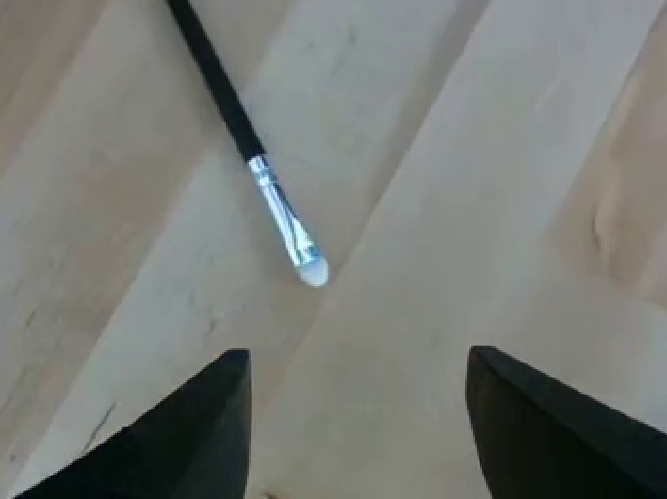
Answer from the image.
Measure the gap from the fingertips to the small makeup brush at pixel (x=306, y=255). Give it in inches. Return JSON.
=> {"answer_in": 2.2}
